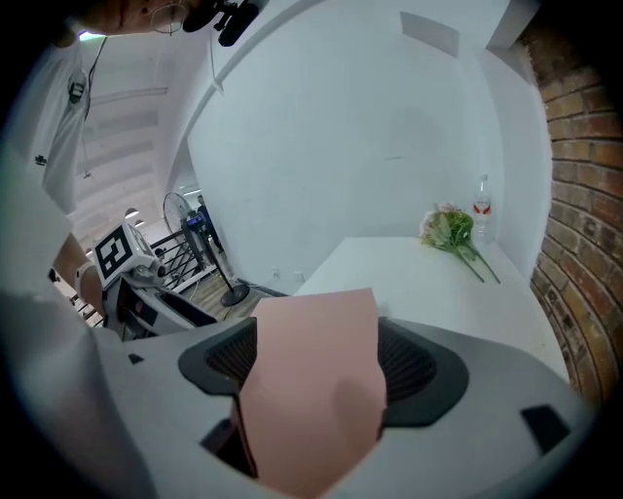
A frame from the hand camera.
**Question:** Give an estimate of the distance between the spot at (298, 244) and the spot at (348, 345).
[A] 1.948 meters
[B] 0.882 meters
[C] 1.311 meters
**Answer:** B

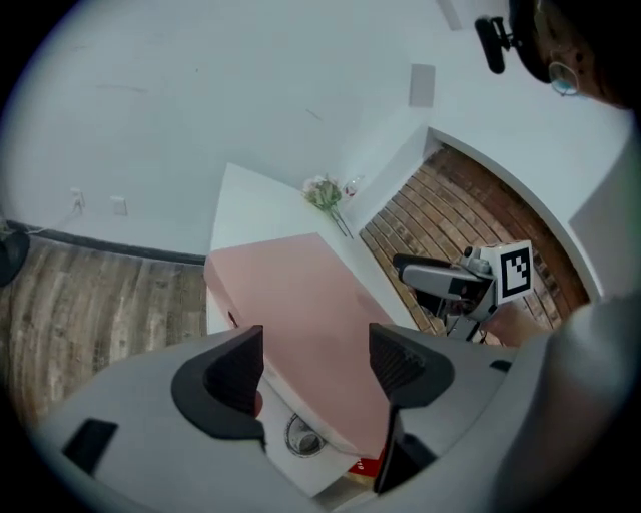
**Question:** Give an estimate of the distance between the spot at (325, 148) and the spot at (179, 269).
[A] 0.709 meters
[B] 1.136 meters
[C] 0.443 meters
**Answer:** B

